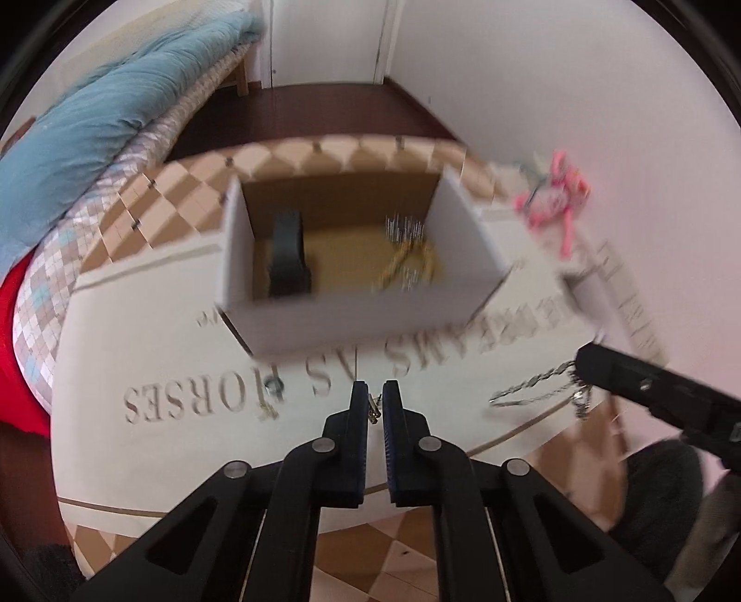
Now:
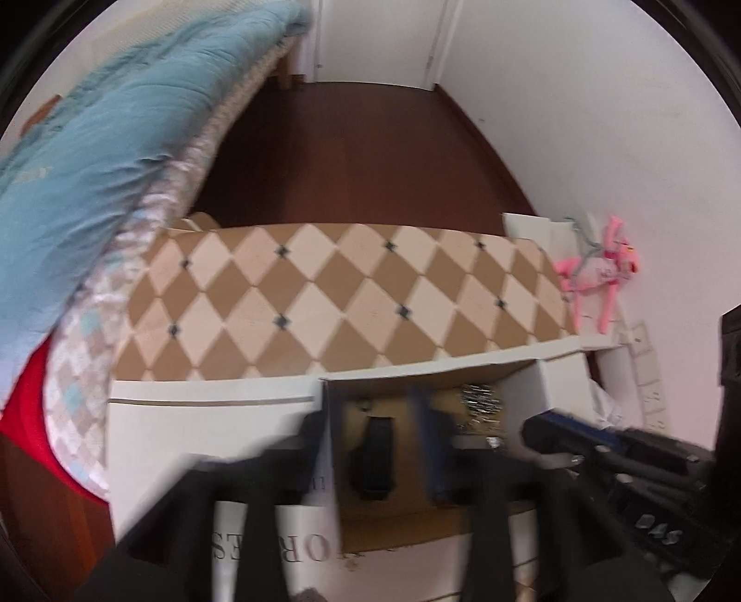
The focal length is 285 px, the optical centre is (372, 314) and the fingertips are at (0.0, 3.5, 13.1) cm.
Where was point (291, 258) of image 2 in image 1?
[235, 164]
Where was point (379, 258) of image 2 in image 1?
[308, 154]
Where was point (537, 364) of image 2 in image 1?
[445, 175]
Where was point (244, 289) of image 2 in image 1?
[194, 186]
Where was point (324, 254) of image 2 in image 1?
[262, 158]
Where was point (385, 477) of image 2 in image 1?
[292, 256]
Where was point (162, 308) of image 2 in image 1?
[128, 214]
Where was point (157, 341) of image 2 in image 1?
[120, 235]
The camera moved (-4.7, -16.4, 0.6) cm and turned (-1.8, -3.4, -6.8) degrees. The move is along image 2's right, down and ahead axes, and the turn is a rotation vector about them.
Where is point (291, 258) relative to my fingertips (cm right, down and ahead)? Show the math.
Match in image 1: (235, 164)
Lens distortion: too large to triangulate
Depth by eye: about 29.7 cm
Right of the camera: about -8.9 cm
Down from the camera: about -6.1 cm
Offset = (right, down, depth) - fingertips = (-8.9, -6.1, 29.7) - (0.0, 3.5, 13.1) = (-8.9, -9.6, 16.6) cm
Would the fingertips close on that exact spot? no
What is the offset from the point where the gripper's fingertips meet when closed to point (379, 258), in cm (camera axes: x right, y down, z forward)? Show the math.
Match in image 1: (308, 154)
Lens distortion: too large to triangulate
Depth by eye: about 31.2 cm
Right of the camera: about 0.8 cm
Down from the camera: about -6.3 cm
Offset = (right, down, depth) - fingertips = (0.8, -6.3, 31.2) - (0.0, 3.5, 13.1) = (0.8, -9.8, 18.1) cm
Would the fingertips close on that exact spot? no
